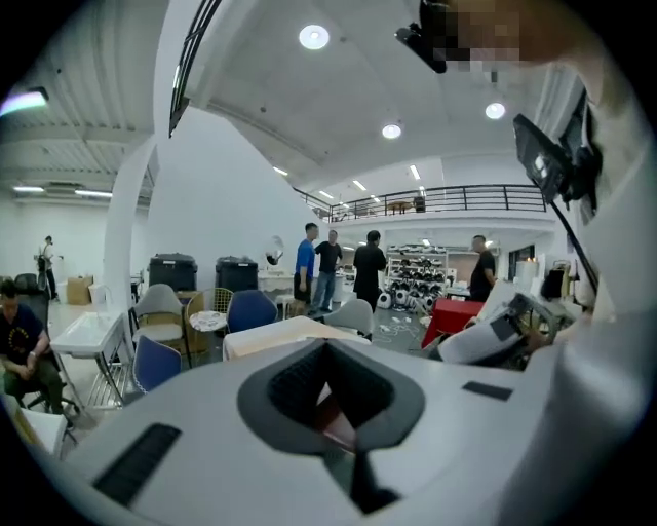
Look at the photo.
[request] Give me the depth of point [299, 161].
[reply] 242.5 in
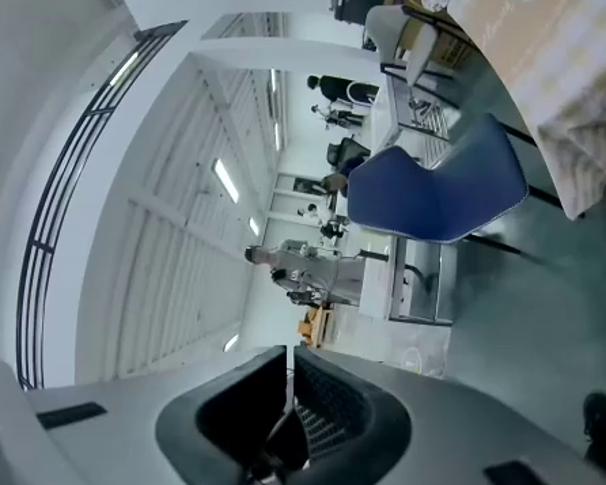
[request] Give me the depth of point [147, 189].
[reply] 66.6 in
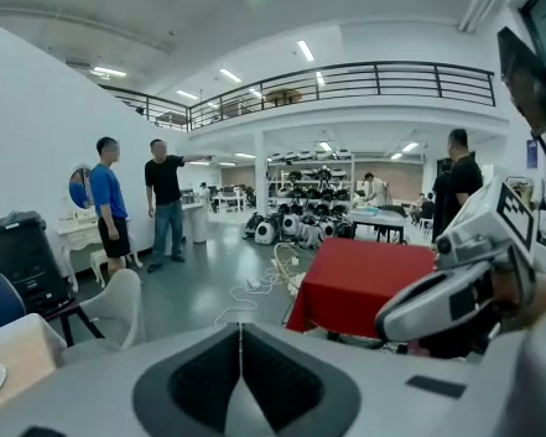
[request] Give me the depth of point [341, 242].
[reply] 47.4 in
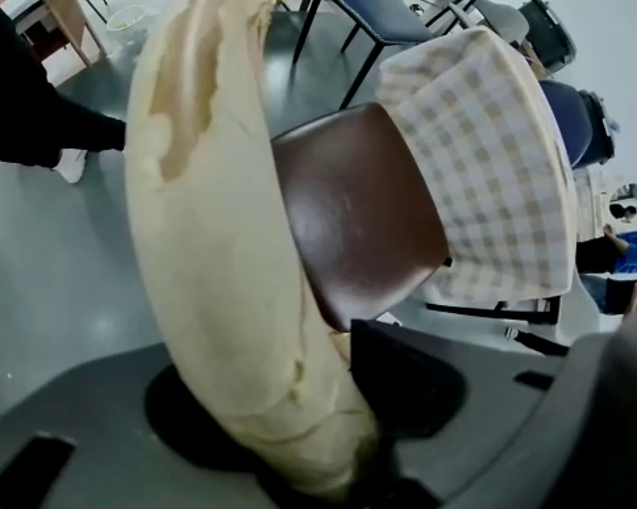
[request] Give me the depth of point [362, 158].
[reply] 13.5 in
